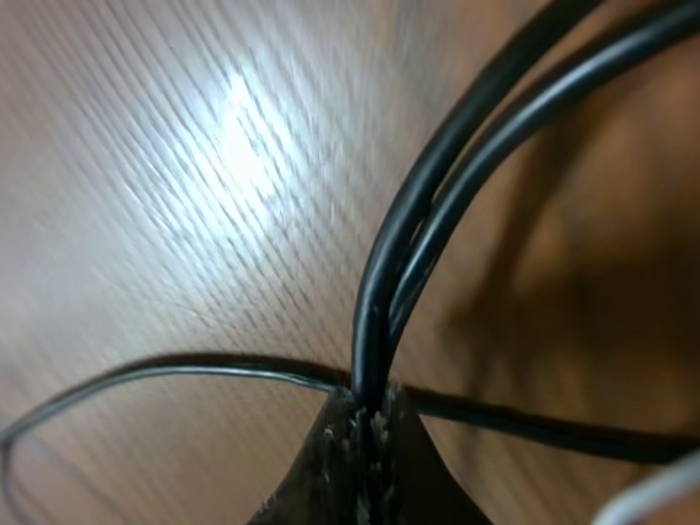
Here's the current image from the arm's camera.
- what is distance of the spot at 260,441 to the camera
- Approximately 15.0 centimetres.
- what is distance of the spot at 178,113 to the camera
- Approximately 11.0 centimetres.
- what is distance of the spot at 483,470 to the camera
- Approximately 12.7 centimetres.
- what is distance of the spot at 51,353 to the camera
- Approximately 16.5 centimetres.
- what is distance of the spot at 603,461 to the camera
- Approximately 11.4 centimetres.
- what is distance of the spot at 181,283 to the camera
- Approximately 13.2 centimetres.
